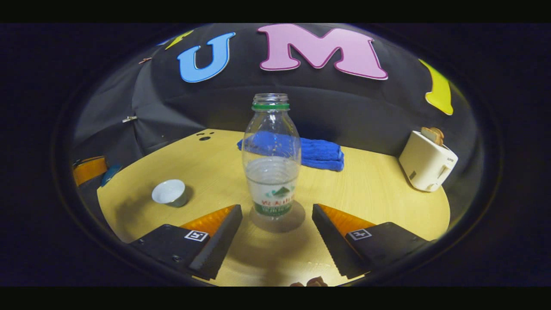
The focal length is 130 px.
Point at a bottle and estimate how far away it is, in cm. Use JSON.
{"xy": [270, 147], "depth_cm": 12.1}
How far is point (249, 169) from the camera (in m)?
0.134
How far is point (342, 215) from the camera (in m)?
0.109
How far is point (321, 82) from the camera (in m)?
0.276
